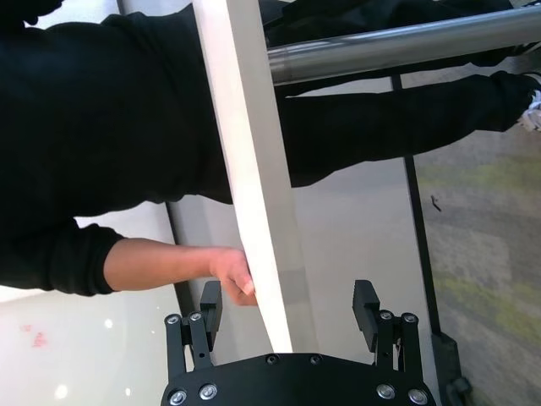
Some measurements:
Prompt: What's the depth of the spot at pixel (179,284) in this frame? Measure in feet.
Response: approximately 4.2ft

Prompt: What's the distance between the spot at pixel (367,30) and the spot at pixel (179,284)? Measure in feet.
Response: approximately 3.4ft

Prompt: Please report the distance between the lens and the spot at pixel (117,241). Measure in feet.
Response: approximately 1.9ft

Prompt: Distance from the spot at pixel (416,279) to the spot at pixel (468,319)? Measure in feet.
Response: approximately 0.8ft

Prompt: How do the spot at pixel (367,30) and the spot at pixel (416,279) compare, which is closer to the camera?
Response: the spot at pixel (367,30)

